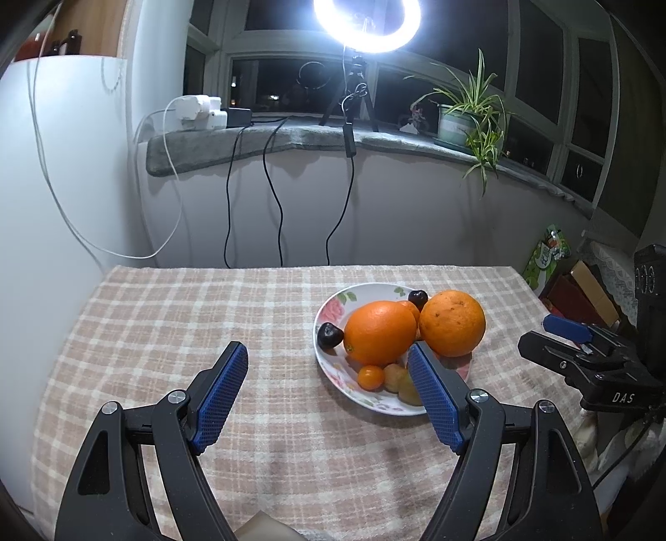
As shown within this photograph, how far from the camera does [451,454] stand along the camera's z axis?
0.580 feet

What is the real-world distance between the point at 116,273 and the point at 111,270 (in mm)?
21

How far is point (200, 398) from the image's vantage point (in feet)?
0.235

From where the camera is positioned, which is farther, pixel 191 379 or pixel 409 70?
pixel 409 70

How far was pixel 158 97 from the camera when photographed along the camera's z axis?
0.401 metres

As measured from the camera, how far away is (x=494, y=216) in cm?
59.7

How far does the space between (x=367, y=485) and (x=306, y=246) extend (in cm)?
49.7

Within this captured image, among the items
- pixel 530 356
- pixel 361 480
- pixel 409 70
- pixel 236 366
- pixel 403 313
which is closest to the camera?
pixel 236 366

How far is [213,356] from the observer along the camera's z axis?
0.249 m

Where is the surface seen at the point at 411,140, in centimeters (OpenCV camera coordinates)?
(17.7, -29.2, 47.3)

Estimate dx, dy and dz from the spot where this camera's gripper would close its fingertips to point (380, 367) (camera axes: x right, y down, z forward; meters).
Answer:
(0.049, 0.051, 0.097)

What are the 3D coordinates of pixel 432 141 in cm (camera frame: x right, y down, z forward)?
(28.2, -36.8, 58.3)

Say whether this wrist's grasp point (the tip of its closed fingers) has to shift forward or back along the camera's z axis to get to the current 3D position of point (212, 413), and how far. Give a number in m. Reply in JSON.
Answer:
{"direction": "back", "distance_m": 0.060}

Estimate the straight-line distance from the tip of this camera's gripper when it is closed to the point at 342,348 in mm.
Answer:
141

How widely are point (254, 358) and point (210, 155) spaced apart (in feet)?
1.270

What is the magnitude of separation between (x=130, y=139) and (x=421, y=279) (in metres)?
0.630

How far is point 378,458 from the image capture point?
0.179 m

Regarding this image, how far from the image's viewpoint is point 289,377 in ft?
0.800

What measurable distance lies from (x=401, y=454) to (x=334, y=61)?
4.519 ft

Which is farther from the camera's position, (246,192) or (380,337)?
(246,192)

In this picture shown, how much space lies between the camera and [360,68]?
442 millimetres

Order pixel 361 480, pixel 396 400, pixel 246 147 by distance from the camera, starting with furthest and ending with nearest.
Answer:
1. pixel 246 147
2. pixel 396 400
3. pixel 361 480

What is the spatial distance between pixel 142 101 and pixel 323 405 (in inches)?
25.51

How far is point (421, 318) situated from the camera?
0.817ft

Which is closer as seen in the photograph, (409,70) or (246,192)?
(246,192)

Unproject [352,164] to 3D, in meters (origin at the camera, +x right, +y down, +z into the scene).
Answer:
(0.045, -0.206, 0.435)

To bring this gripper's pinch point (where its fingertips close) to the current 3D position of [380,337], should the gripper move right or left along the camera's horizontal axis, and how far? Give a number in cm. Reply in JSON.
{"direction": "right", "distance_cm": 4.7}
